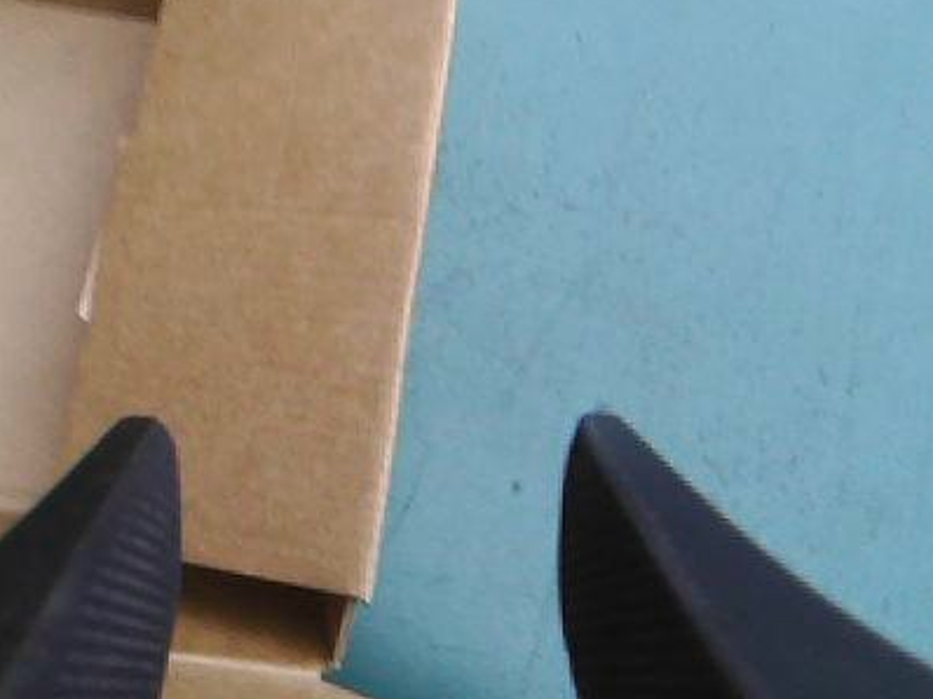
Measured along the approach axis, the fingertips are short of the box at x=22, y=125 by twenty-eight centimetres.
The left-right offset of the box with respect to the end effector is eleven centimetres left.
